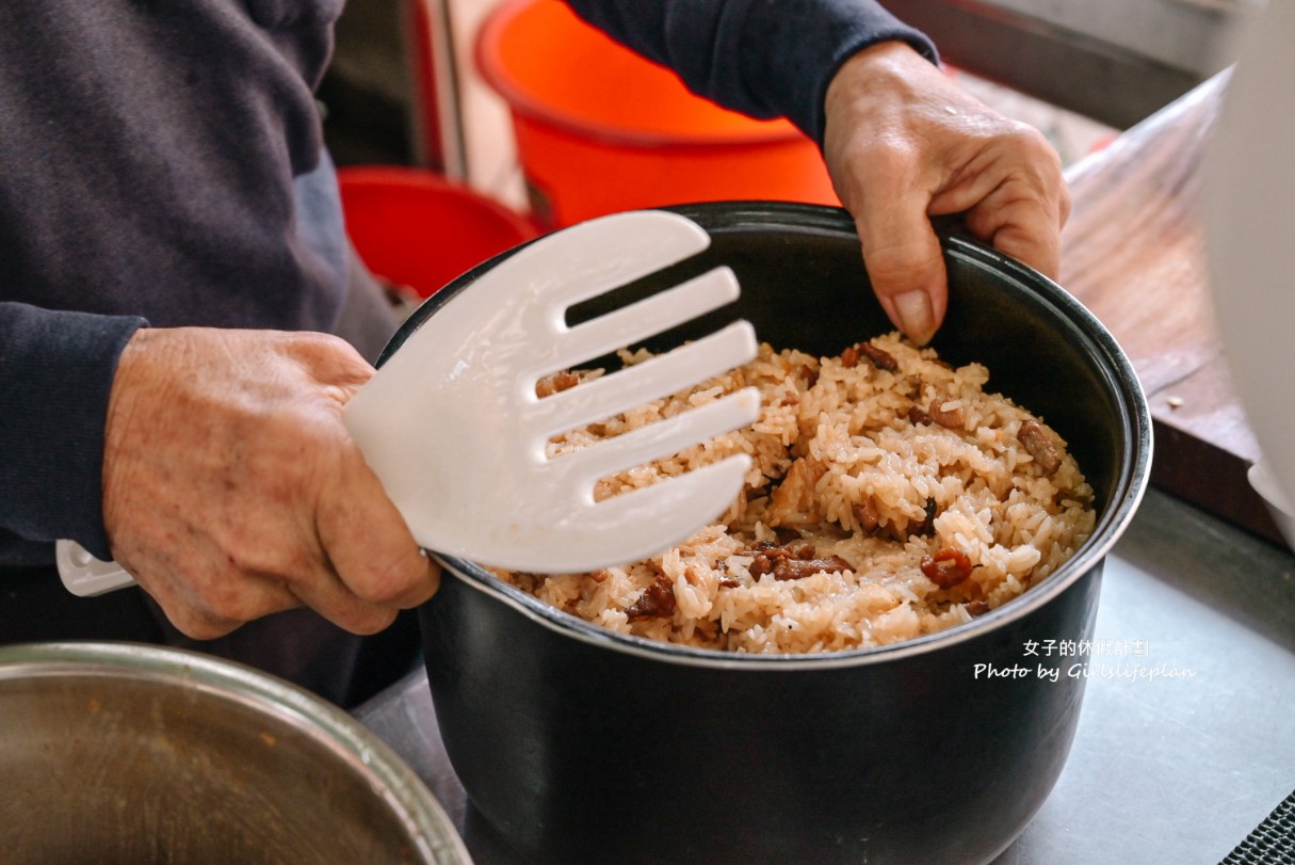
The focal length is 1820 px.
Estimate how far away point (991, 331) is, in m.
0.834
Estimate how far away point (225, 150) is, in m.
0.892
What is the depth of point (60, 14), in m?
0.813
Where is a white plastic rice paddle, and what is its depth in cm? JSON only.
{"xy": [504, 428], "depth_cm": 65.5}
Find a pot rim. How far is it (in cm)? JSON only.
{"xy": [907, 647], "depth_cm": 62.3}
